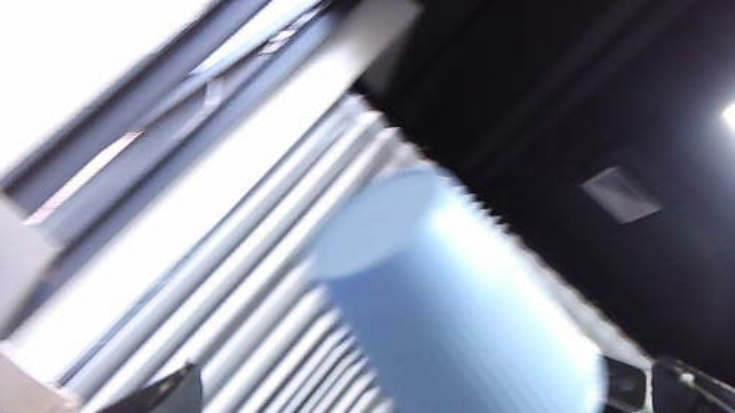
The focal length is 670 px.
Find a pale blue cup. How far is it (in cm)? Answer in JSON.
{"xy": [494, 379], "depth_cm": 23.1}
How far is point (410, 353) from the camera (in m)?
0.24
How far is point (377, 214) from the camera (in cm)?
25.7
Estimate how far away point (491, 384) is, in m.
0.23
